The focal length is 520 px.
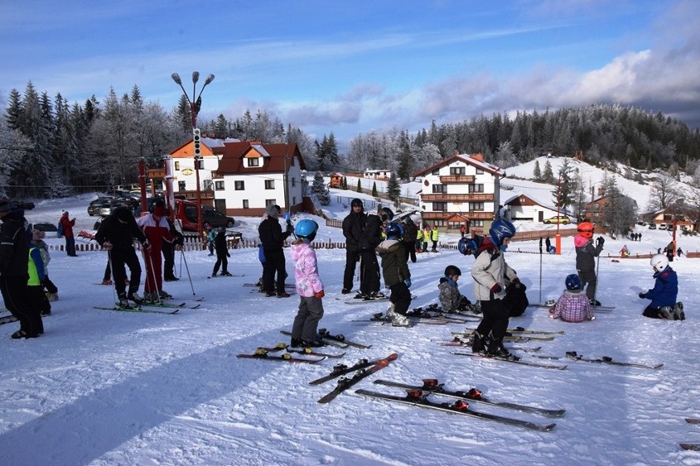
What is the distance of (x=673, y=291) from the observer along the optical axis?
8770 mm

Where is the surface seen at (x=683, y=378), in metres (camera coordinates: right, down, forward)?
(3.54, 1.55, 5.49)

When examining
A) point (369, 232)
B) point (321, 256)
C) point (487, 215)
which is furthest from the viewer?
point (487, 215)

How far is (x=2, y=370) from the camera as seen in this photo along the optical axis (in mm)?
5522

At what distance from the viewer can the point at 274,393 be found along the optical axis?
16.3 feet

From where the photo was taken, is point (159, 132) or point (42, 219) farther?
point (159, 132)

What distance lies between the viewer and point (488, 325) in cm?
640

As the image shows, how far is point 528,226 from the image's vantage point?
218ft

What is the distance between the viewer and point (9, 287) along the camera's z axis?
6.80 m

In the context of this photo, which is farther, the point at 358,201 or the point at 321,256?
the point at 321,256

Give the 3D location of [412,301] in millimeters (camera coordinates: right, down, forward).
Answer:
(1285, 1402, 10518)

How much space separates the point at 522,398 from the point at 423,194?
6059 cm

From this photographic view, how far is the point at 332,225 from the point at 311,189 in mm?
22096

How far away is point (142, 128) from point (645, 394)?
72890 millimetres

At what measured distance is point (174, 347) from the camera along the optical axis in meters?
6.53

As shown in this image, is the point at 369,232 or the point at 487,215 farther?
the point at 487,215

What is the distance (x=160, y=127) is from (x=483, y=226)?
47.4 m

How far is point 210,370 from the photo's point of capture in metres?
5.64

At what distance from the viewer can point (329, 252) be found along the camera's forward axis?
75.2 feet

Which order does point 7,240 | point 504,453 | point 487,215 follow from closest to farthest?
1. point 504,453
2. point 7,240
3. point 487,215

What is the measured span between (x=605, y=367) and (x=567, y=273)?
1131 cm

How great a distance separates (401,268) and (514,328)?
2.04 meters

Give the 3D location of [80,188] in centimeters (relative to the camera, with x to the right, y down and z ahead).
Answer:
(-3509, -583, 6722)
